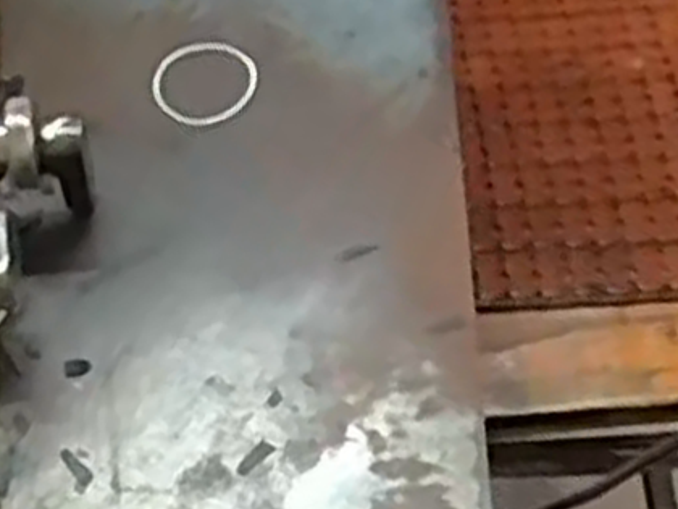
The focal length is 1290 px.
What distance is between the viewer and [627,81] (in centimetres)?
78.9

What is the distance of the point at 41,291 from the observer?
498mm

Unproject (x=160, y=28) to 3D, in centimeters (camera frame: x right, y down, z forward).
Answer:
(-7.9, -10.1, 57.1)

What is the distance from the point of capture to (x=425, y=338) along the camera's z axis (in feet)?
1.626

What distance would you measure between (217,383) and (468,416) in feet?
0.308

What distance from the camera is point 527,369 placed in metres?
0.695

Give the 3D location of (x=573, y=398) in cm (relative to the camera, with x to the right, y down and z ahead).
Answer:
(12.5, 7.6, 69.2)

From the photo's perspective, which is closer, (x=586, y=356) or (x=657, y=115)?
(x=586, y=356)

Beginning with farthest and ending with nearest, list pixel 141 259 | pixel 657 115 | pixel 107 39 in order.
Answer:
1. pixel 657 115
2. pixel 107 39
3. pixel 141 259

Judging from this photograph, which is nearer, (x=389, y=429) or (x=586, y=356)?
(x=389, y=429)

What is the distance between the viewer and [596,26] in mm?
810

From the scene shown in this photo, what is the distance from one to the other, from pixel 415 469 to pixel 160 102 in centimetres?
19.6

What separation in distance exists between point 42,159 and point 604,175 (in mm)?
383

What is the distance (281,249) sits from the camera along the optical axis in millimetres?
520

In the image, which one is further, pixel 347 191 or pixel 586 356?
pixel 586 356

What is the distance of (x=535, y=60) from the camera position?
0.795 meters

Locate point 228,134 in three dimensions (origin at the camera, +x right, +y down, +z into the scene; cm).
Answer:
(-4.7, -5.1, 54.8)

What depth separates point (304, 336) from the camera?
0.495m

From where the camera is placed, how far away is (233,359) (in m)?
0.487

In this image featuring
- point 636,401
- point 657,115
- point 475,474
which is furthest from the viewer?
point 657,115

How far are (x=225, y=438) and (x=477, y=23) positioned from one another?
16.57 inches

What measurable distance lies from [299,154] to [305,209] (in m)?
0.028

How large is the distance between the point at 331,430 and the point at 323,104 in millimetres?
155
